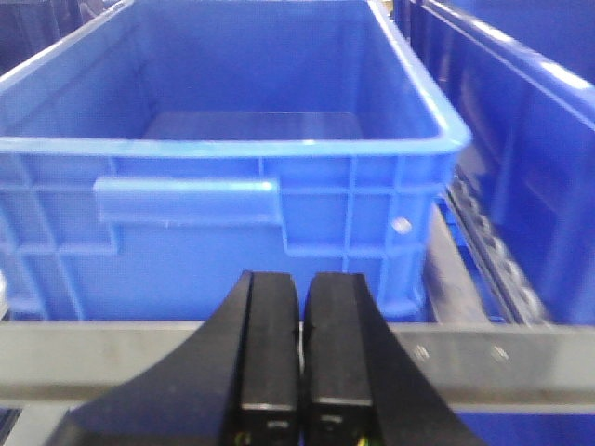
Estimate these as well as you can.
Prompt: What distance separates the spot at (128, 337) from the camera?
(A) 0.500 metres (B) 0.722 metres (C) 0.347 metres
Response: (C)

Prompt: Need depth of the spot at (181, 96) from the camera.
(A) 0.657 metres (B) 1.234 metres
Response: (A)

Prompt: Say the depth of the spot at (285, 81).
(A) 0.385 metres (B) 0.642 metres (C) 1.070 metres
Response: (B)

